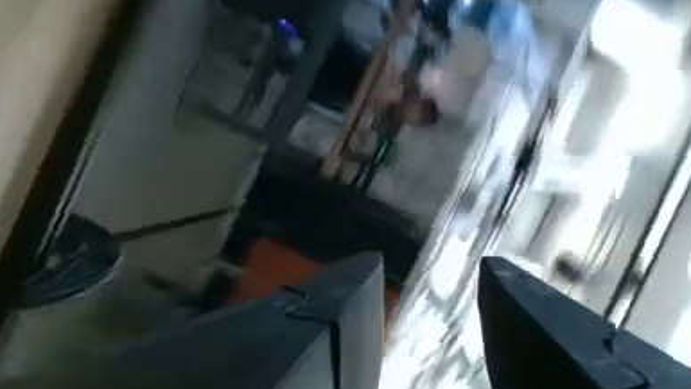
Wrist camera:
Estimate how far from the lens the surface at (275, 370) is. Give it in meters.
0.065 meters
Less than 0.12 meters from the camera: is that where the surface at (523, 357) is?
yes
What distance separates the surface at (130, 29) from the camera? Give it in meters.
0.369 meters
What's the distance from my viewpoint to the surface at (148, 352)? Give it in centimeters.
6.9 centimeters
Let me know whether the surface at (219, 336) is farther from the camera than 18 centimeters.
no
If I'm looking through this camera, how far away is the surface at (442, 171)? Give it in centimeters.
257.3 centimeters
